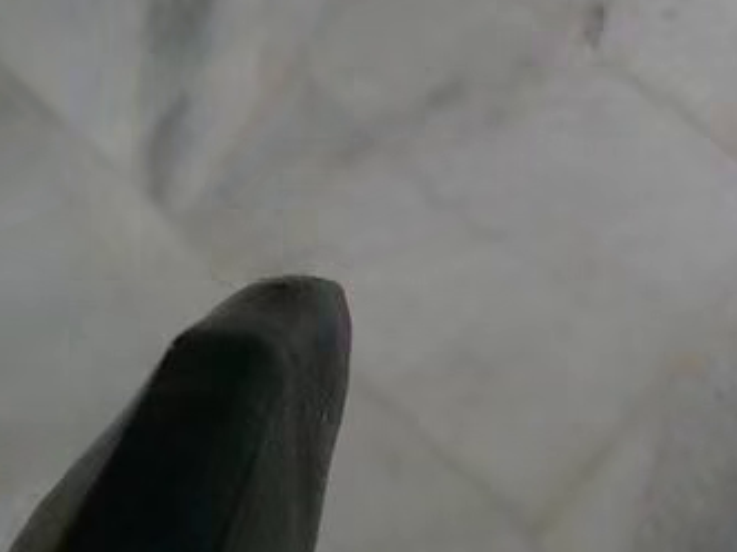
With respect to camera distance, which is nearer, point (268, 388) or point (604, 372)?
point (268, 388)

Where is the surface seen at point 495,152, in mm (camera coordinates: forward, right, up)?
(683, 97, 95)

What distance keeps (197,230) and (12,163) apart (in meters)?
0.214

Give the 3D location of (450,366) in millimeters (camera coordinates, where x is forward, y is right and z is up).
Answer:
(686, 63, -67)

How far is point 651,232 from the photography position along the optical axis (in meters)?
0.635

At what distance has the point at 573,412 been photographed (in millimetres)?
648

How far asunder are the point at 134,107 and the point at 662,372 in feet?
1.678

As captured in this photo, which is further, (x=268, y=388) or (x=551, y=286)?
(x=551, y=286)

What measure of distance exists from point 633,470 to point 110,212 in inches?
19.95

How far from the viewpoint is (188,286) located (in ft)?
2.633

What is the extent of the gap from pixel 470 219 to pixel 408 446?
0.179 metres

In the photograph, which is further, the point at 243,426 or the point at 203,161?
the point at 203,161

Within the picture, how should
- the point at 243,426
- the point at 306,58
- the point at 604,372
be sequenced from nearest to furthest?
the point at 243,426 < the point at 604,372 < the point at 306,58

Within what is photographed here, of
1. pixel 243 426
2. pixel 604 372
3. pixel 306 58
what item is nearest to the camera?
pixel 243 426

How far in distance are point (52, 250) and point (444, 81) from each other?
40.5 centimetres

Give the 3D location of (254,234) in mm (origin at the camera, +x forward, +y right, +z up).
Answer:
(767, -91, 35)

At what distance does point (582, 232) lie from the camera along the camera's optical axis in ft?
2.146

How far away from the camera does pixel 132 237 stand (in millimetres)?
834

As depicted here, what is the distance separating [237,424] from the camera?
0.221 ft

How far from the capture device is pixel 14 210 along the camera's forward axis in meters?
0.889

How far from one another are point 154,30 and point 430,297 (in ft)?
1.172

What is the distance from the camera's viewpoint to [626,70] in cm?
65.0

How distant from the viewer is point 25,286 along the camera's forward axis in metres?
0.886
